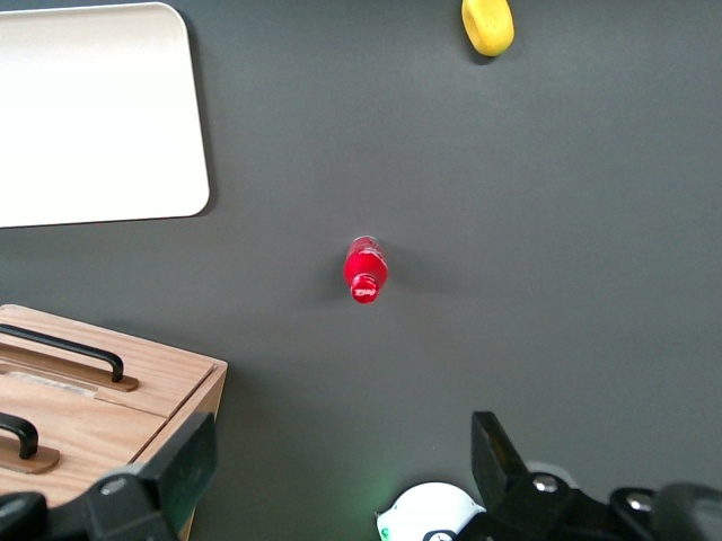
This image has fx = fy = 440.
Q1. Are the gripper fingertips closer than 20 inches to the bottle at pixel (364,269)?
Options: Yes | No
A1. Yes

